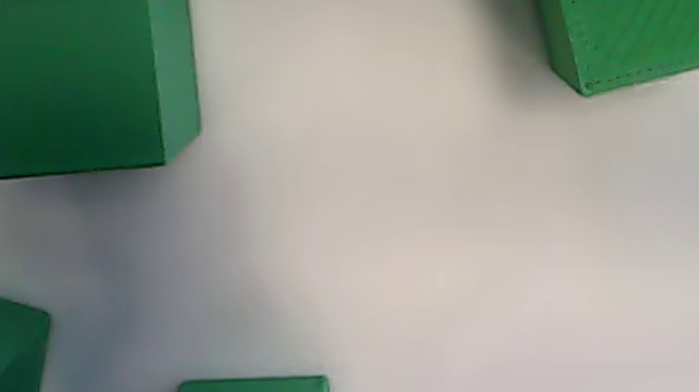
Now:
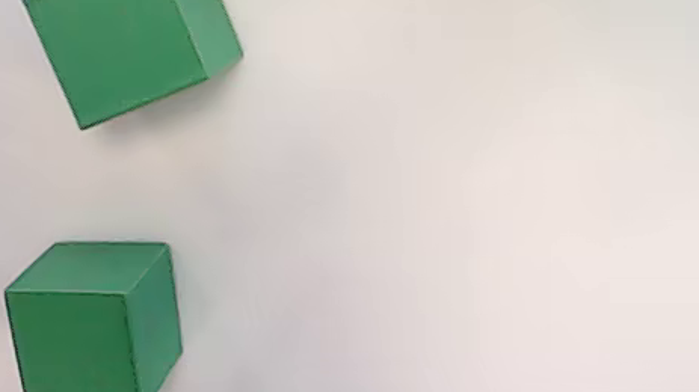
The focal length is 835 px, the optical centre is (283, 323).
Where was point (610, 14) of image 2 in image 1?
[624, 196]
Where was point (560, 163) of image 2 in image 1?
[512, 344]
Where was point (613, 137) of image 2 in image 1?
[579, 330]
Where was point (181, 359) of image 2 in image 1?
out of view
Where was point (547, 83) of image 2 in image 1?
[527, 255]
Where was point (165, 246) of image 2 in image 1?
[46, 317]
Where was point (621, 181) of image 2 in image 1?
[570, 377]
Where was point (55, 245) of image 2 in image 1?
out of view
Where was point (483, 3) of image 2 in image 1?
[488, 147]
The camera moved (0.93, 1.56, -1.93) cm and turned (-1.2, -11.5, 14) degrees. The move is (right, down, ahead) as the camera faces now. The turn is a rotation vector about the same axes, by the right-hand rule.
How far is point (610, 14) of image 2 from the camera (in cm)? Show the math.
In image 1: (624, 196)
Lens distortion: too large to triangulate
Depth ≈ 11.1 cm
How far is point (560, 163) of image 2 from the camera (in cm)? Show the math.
In image 1: (512, 344)
Lens distortion: too large to triangulate
Depth ≈ 12.4 cm
